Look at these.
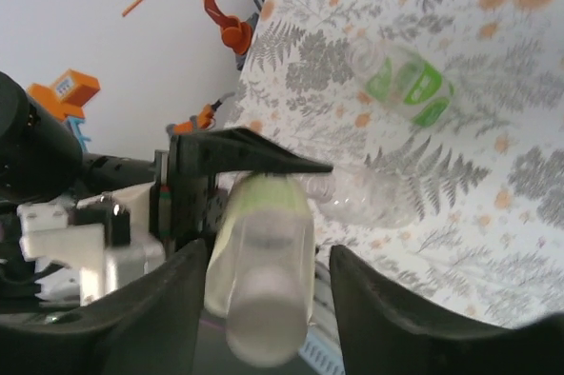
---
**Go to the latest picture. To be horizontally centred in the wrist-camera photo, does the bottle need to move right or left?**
Left

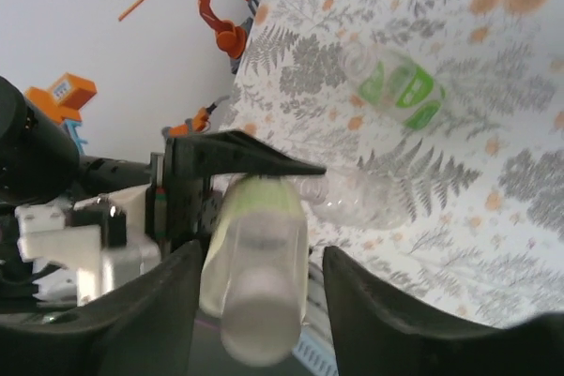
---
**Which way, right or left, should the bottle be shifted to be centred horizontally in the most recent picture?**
Left

